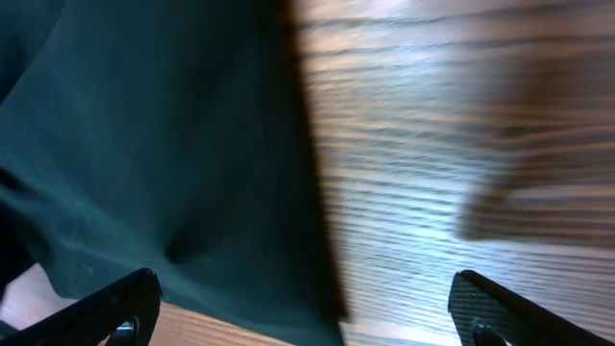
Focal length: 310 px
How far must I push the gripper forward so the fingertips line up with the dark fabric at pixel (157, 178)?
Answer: ~6.3cm
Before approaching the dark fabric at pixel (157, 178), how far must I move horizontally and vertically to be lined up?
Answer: left 7.2cm, up 0.6cm
